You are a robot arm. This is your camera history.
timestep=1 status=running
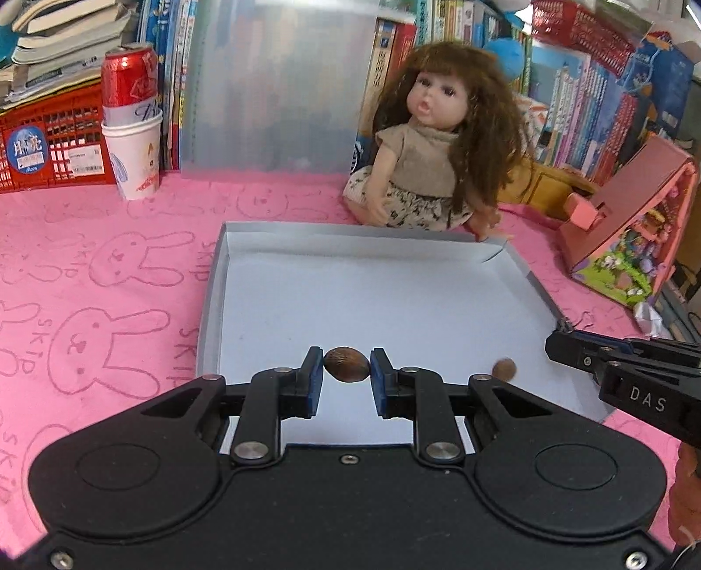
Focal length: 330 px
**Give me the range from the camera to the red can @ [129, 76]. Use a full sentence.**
From where the picture was taken, the red can @ [129, 76] is about 22.4 cm away.

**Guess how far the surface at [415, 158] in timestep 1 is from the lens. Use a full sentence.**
The camera sees the surface at [415, 158] in timestep 1 at a depth of 34.0 cm.

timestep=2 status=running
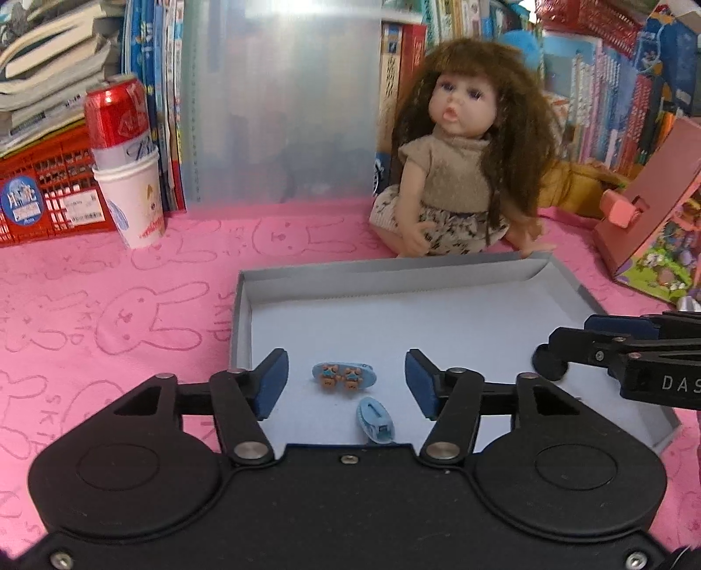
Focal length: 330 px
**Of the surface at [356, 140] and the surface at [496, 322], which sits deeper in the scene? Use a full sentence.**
Of the surface at [356, 140] and the surface at [496, 322], the camera is farther from the surface at [356, 140].

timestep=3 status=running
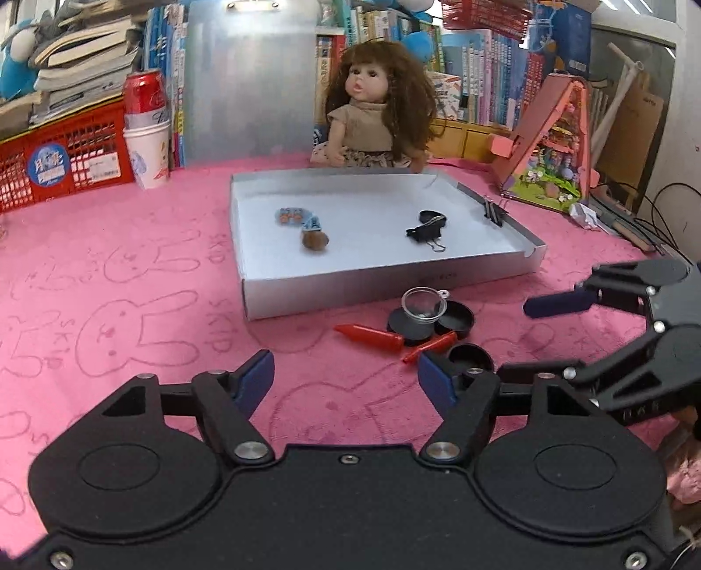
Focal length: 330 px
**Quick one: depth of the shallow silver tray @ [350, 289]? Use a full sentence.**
From the viewpoint of this photo, the shallow silver tray @ [350, 289] is 23.5 cm away.

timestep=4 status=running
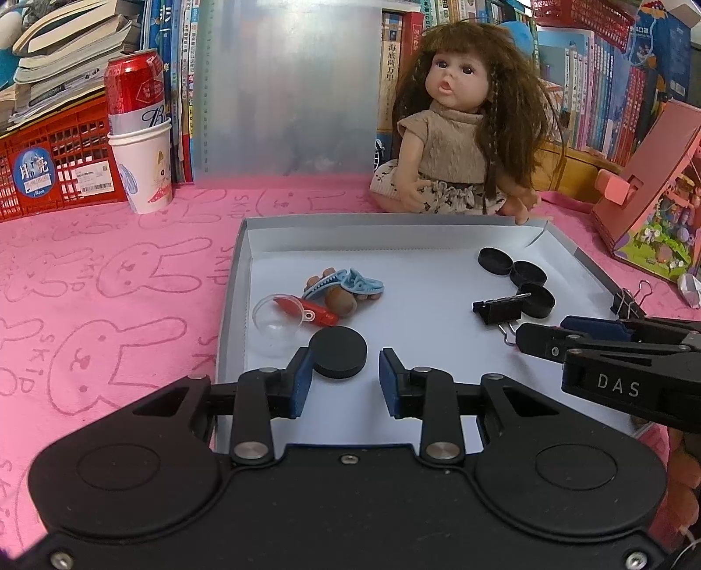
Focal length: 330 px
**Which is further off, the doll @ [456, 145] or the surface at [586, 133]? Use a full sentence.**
Ranking the doll @ [456, 145] and the surface at [586, 133] by depth, the farther comes out as the surface at [586, 133].

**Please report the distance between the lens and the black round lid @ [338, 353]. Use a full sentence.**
The camera is separated from the black round lid @ [338, 353] by 17.7 cm.

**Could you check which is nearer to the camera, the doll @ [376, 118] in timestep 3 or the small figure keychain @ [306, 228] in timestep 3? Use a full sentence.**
Measured from the camera, the closer of the doll @ [376, 118] in timestep 3 and the small figure keychain @ [306, 228] in timestep 3 is the small figure keychain.

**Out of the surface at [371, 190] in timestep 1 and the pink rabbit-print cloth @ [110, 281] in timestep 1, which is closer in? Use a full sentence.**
Of the surface at [371, 190] in timestep 1 and the pink rabbit-print cloth @ [110, 281] in timestep 1, the one in front from the camera's view is the pink rabbit-print cloth @ [110, 281] in timestep 1.

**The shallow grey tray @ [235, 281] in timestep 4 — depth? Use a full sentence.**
The depth of the shallow grey tray @ [235, 281] in timestep 4 is 19.1 cm.

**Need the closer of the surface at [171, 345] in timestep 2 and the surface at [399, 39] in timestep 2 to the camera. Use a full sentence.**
Comparing the surface at [171, 345] in timestep 2 with the surface at [399, 39] in timestep 2, the nearer to the camera is the surface at [171, 345] in timestep 2.

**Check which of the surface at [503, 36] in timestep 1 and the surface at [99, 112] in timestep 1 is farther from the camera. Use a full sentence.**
For the surface at [503, 36] in timestep 1 versus the surface at [99, 112] in timestep 1, the deeper object is the surface at [503, 36] in timestep 1.

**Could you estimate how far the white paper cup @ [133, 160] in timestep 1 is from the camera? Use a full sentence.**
The camera is separated from the white paper cup @ [133, 160] in timestep 1 by 29.2 cm.

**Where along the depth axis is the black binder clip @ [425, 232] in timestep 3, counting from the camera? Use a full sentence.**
From the lens, the black binder clip @ [425, 232] in timestep 3 is about 33.3 cm away.

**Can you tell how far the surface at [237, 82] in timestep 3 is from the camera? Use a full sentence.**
The surface at [237, 82] in timestep 3 lies at roughly 45.5 cm from the camera.

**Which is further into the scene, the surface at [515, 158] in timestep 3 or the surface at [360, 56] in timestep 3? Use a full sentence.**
When the surface at [515, 158] in timestep 3 and the surface at [360, 56] in timestep 3 are compared by camera distance, the farther is the surface at [515, 158] in timestep 3.

